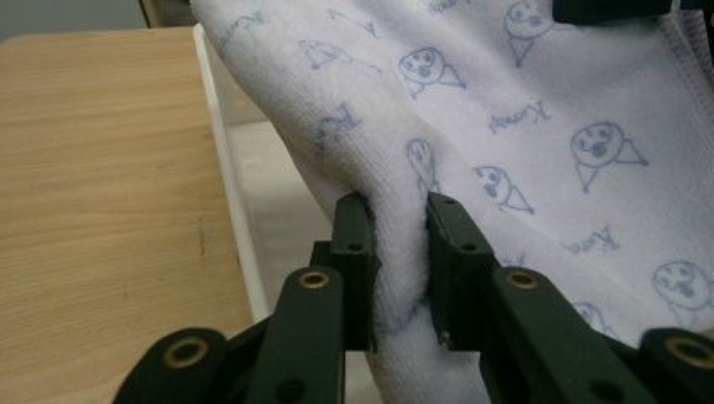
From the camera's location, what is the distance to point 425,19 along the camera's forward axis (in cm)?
16.3

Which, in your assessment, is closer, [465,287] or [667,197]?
[465,287]

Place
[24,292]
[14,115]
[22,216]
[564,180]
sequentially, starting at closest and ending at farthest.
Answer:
[564,180]
[24,292]
[22,216]
[14,115]

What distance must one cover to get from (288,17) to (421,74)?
6.5cm

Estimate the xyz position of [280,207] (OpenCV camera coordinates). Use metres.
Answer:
(-0.053, 0.004, 0.253)

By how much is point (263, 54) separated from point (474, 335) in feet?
0.292

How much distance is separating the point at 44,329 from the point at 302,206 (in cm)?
15.5

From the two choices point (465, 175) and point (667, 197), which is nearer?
point (465, 175)

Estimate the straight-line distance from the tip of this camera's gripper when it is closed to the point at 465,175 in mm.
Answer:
37

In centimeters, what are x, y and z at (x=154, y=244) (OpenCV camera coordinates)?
(-12.7, 2.7, 22.6)

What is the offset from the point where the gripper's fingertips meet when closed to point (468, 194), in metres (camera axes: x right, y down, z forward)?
(0.028, -0.010, 0.011)

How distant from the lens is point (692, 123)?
16.2 cm

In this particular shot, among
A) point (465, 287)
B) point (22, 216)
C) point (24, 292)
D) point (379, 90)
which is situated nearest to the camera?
point (465, 287)

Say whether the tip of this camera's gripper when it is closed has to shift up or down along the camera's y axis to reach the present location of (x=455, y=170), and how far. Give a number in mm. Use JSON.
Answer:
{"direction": "up", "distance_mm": 18}

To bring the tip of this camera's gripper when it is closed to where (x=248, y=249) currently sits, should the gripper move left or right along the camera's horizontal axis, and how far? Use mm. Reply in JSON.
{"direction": "left", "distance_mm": 51}

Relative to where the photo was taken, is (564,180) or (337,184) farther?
(564,180)

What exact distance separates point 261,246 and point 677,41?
237 millimetres

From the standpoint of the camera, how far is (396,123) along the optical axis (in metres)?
0.098

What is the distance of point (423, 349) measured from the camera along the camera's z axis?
8.8 centimetres

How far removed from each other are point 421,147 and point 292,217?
0.160 m

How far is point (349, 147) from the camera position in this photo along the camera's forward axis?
9.3 centimetres

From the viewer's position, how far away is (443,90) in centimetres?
16.1

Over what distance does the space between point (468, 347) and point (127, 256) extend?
0.703 ft

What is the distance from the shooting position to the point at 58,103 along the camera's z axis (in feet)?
0.968

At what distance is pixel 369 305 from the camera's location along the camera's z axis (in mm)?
81

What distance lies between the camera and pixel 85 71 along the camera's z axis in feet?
1.067

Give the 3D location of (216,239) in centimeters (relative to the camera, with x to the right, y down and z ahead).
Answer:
(-9.0, 2.4, 23.4)
